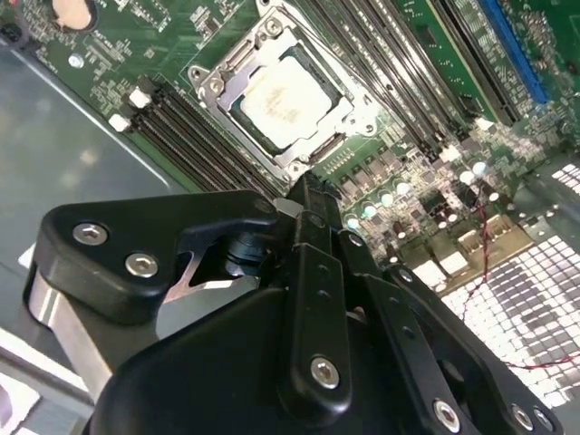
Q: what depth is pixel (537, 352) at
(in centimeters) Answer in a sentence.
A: The camera sees pixel (537, 352) at a depth of 18.3cm.
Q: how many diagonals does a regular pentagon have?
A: five
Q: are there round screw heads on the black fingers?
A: yes, several
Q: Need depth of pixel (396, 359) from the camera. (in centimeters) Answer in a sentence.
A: Along the camera's viewing axis, pixel (396, 359) is 7.4cm out.
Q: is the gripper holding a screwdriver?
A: no, there's no screwdriver in view.
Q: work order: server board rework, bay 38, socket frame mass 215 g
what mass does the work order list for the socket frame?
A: 215 g
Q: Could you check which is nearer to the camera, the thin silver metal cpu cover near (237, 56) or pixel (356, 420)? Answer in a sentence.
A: Looking at the thin silver metal cpu cover near (237, 56) and pixel (356, 420), the camera sits closer to pixel (356, 420).
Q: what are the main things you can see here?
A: a black gripper, a green circuit board, a cpu socket, memory slots, thin red wires
